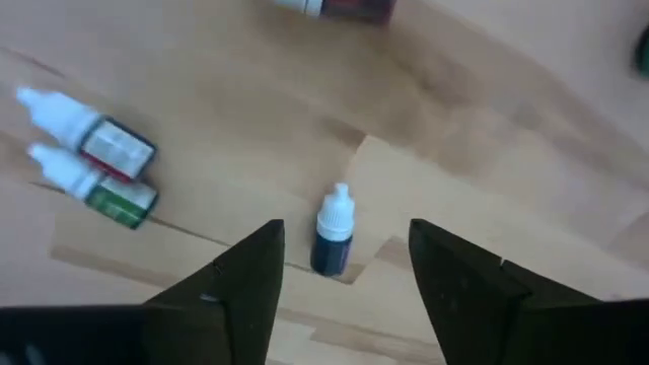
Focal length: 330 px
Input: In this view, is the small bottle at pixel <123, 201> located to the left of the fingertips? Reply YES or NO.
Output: YES
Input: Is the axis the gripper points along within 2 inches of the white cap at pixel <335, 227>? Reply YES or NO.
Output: YES
